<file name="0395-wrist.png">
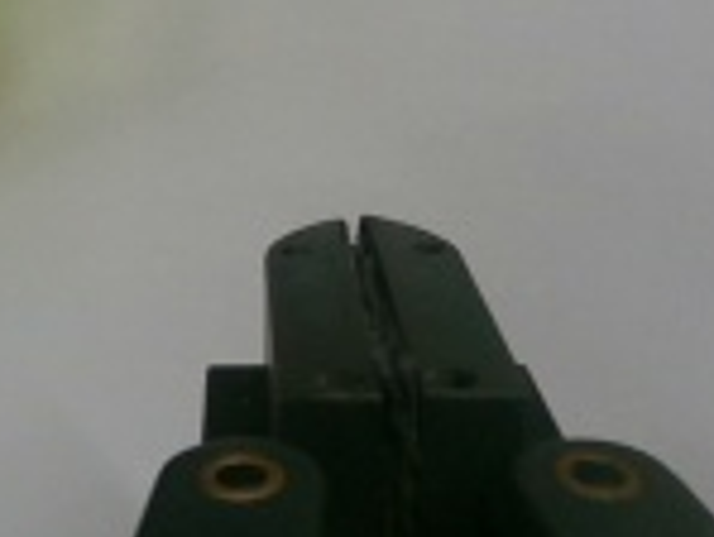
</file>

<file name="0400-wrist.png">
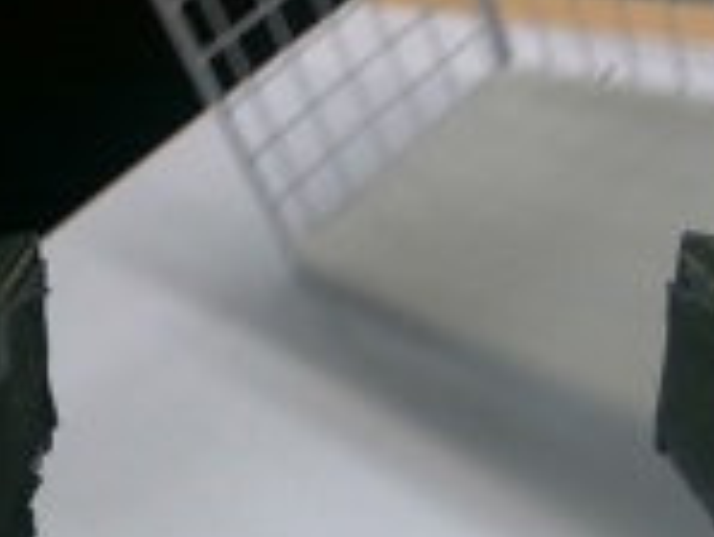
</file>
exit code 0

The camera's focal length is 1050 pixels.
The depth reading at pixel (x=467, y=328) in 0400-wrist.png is 16.1 inches.
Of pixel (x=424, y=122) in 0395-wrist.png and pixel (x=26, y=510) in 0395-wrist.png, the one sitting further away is pixel (x=424, y=122) in 0395-wrist.png.
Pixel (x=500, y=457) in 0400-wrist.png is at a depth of 14.1 inches.
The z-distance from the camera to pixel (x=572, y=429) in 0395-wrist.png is 7.0 inches.
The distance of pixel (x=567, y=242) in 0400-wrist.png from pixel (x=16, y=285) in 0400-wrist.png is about 13.8 inches.
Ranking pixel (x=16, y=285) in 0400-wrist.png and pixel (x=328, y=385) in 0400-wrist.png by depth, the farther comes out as pixel (x=328, y=385) in 0400-wrist.png.
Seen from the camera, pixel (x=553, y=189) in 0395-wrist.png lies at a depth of 8.2 inches.
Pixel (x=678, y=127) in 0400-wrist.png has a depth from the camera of 17.7 inches.
